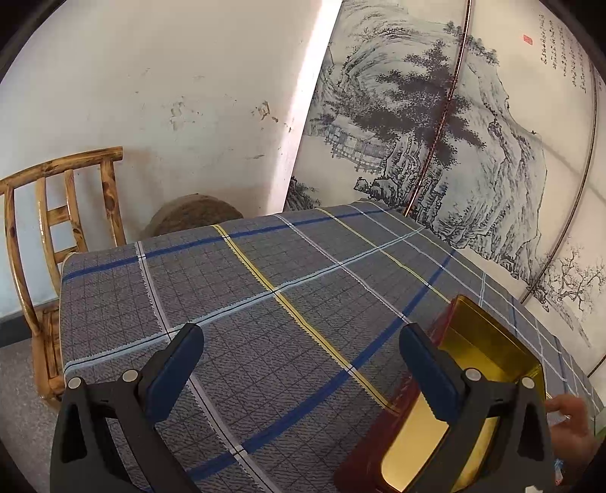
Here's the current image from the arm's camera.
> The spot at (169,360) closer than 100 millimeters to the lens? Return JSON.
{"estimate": true}
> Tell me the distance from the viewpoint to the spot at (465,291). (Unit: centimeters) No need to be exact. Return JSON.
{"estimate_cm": 35}
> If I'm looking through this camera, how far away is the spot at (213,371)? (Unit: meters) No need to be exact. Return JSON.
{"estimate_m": 0.14}
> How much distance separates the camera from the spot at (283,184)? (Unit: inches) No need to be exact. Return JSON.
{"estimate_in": 39}
